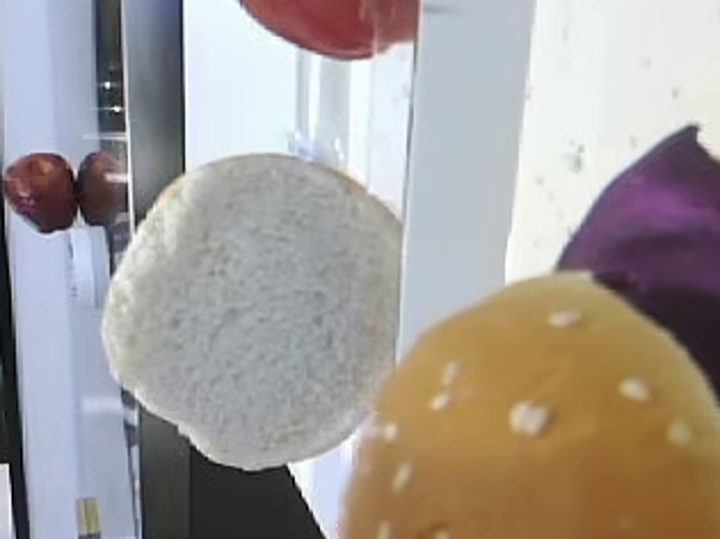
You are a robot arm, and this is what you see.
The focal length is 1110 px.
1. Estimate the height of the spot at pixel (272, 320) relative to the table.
It's 1.8 inches up.
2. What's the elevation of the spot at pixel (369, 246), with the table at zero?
Its height is 0.8 inches.
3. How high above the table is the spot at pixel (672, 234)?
Its height is 1.3 inches.
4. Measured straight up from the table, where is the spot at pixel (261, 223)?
Its height is 1.9 inches.
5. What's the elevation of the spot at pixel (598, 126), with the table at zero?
Its height is 0.0 inches.
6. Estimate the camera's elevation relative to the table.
It's 4.5 inches up.
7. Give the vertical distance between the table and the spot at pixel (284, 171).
It's 1.7 inches up.
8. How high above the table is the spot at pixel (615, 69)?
Its height is 0.0 inches.
